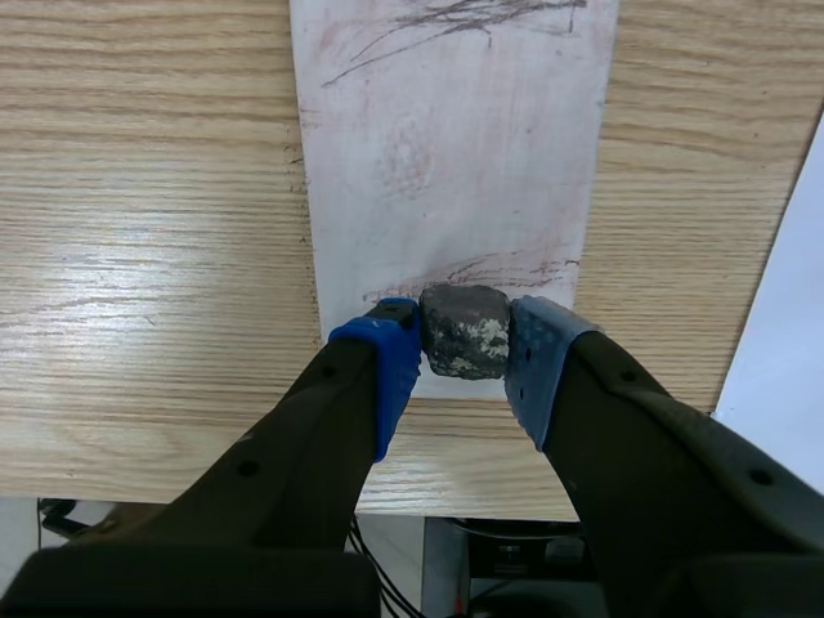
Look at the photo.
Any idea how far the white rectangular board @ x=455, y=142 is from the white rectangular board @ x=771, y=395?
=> 4.6 inches
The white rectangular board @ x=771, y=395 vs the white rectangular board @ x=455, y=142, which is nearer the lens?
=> The white rectangular board @ x=455, y=142 is in front.
